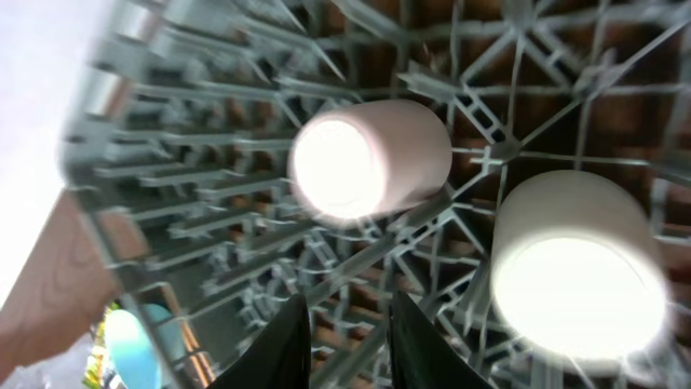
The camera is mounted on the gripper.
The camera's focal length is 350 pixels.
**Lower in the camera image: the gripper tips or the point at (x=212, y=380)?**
In the camera image, the point at (x=212, y=380) appears lower than the gripper tips.

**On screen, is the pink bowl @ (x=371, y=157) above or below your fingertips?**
In the picture, the pink bowl @ (x=371, y=157) is above the fingertips.

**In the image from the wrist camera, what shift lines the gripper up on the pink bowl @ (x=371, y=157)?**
Move the gripper 0.5 inches to the right and 0.7 inches up.

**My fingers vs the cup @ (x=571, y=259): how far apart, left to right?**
Maybe 3.4 inches to the right.

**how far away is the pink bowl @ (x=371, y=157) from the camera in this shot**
It's roughly 6.5 inches from the lens.

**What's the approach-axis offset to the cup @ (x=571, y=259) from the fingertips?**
Close to 1.5 inches.

